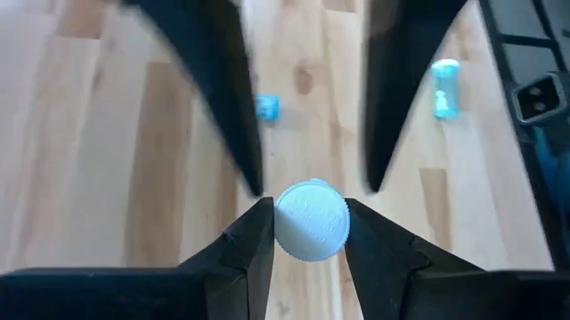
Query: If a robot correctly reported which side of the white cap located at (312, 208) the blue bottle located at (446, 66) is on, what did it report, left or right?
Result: Right
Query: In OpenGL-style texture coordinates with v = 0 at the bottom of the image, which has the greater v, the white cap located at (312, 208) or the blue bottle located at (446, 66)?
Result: The blue bottle
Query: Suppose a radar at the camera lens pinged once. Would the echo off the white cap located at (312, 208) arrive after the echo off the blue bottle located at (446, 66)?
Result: No
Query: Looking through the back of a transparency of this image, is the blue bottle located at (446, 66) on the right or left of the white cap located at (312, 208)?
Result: Left
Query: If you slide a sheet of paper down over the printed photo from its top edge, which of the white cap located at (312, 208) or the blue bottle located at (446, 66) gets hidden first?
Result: The blue bottle
